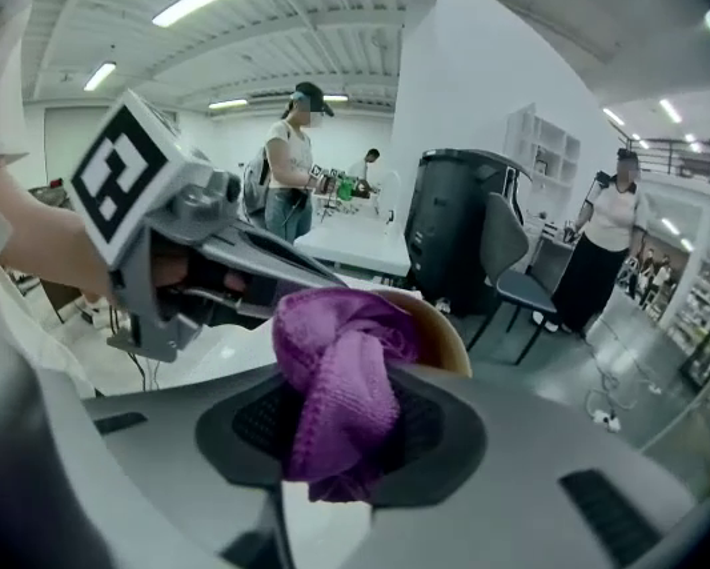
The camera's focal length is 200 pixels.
Check if the point at x=384, y=83 is closer to camera than the point at x=188, y=320.
Answer: nope
Check if the point at x=191, y=97 is closer to camera than the point at x=438, y=223.
Answer: nope
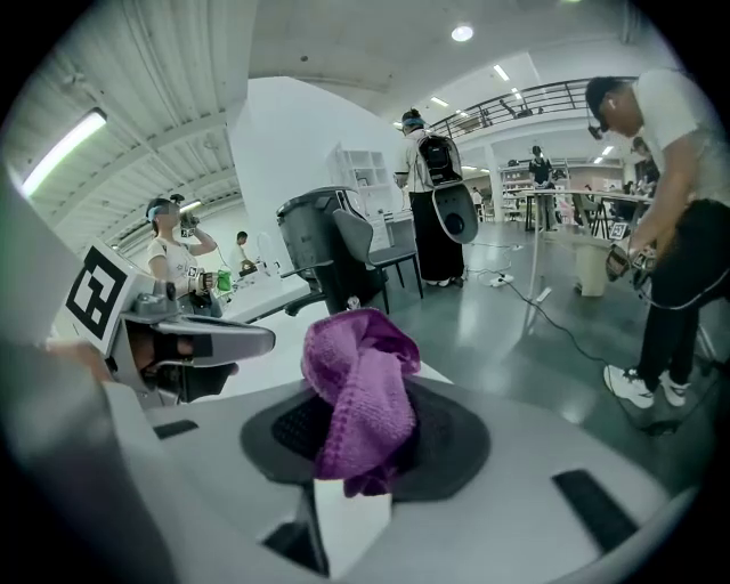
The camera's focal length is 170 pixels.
Check if the point at x=219, y=232 is closer to camera than the point at x=349, y=210.
Answer: nope
Check if the point at x=272, y=148 is closer to camera than the point at x=423, y=342.
Answer: nope
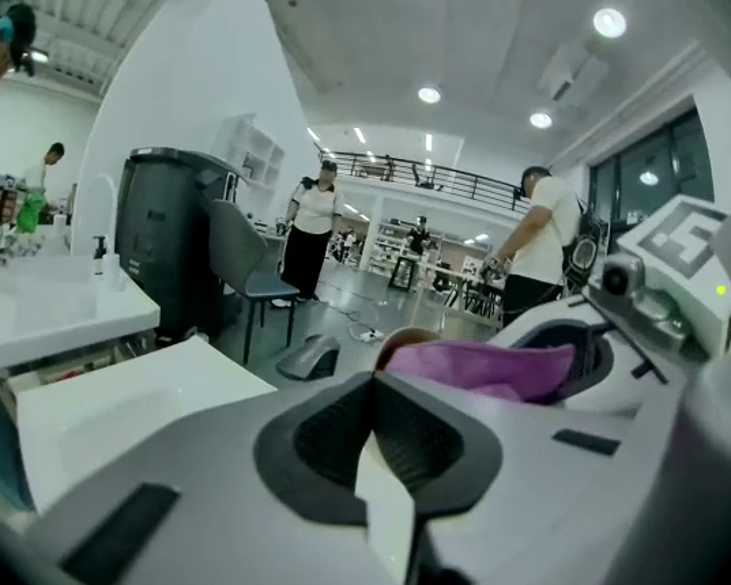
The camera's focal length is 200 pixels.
Check if the bowl at x=403, y=333 is closer to camera than the point at x=316, y=231.
Answer: yep
Check if the point at x=368, y=110 is closer to camera than the point at x=355, y=304.
Answer: nope
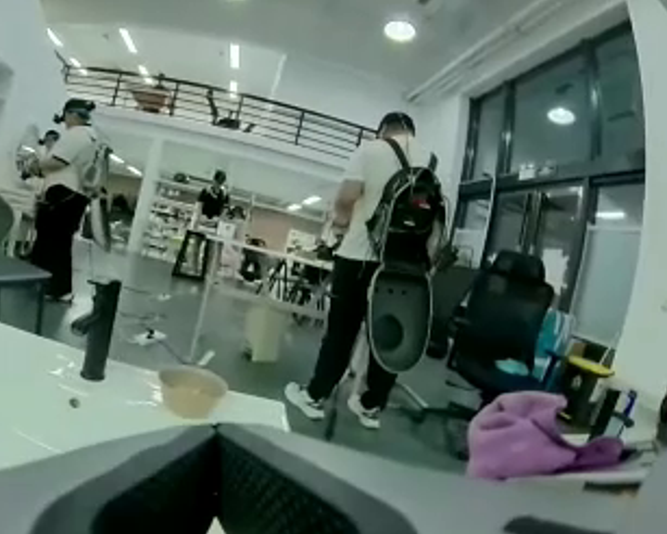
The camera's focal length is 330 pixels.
Check if the bowl at x=192, y=393 is closer to camera than the point at x=255, y=300.
Answer: yep
Check if the point at x=361, y=183 is closer to camera than the point at x=266, y=85.
Answer: yep
